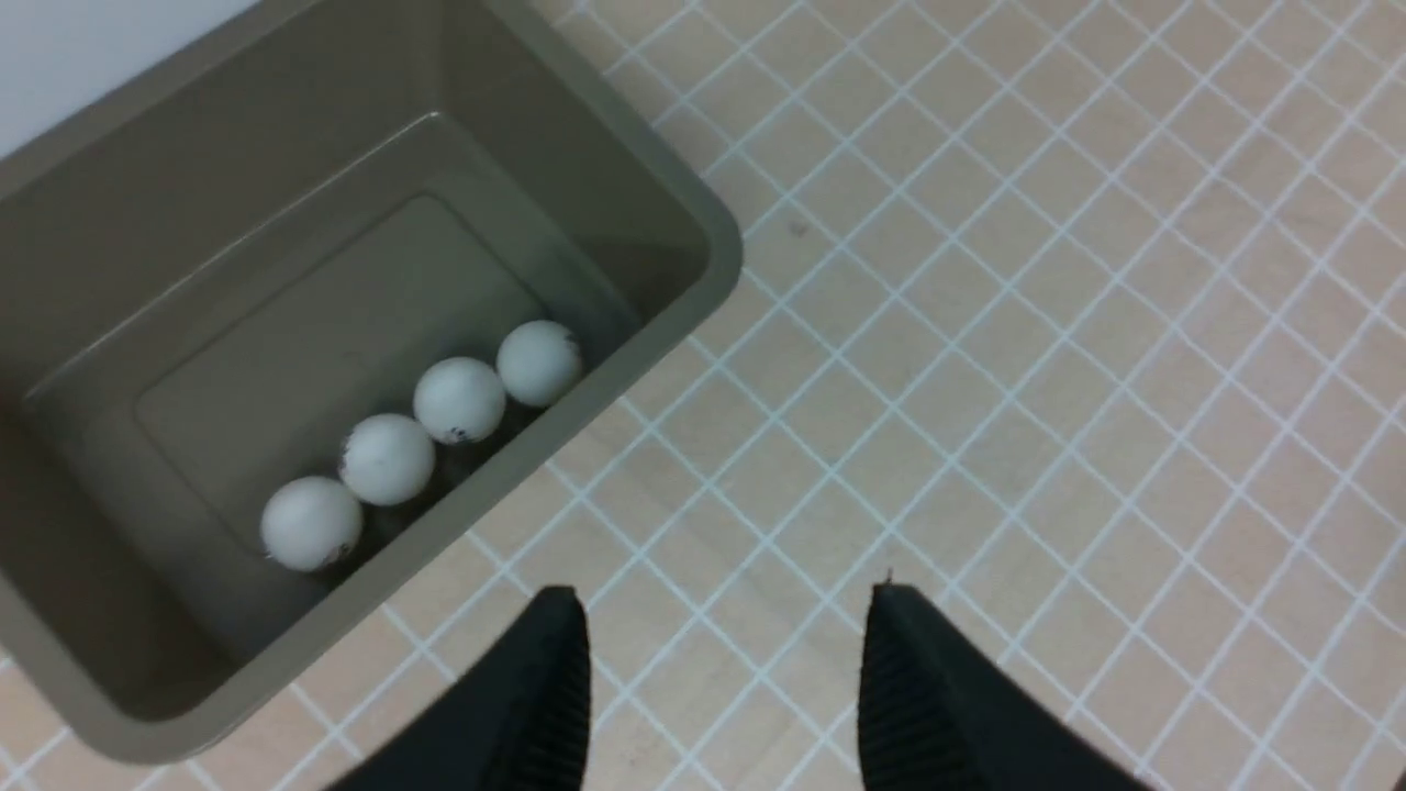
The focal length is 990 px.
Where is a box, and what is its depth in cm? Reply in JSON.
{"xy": [221, 165], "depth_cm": 44.0}
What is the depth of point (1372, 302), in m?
0.560
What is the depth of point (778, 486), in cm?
48.1
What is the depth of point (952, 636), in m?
0.102
